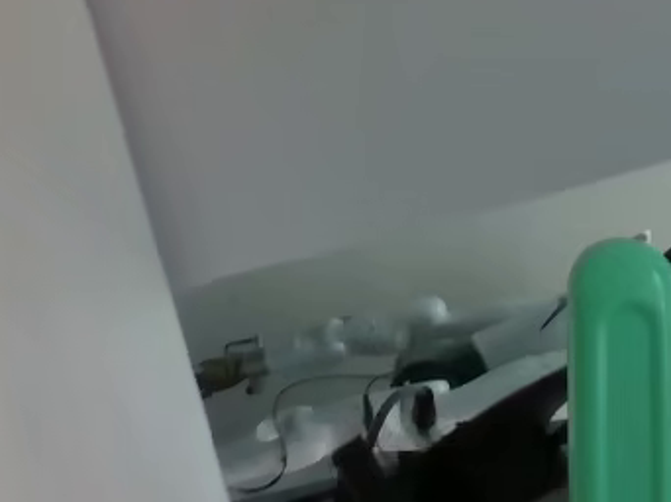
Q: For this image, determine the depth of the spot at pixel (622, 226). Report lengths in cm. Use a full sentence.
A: The distance from the camera to the spot at pixel (622, 226) is 248.7 cm.
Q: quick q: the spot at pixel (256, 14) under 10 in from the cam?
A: No.
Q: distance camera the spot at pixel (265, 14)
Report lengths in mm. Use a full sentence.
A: Relative to the camera, the spot at pixel (265, 14) sits at a depth of 703 mm.
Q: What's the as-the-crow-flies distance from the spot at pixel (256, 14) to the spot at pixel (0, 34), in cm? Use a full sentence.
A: The vector from the spot at pixel (256, 14) to the spot at pixel (0, 34) has a length of 19.9 cm.
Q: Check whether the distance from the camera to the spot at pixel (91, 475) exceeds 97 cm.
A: No.
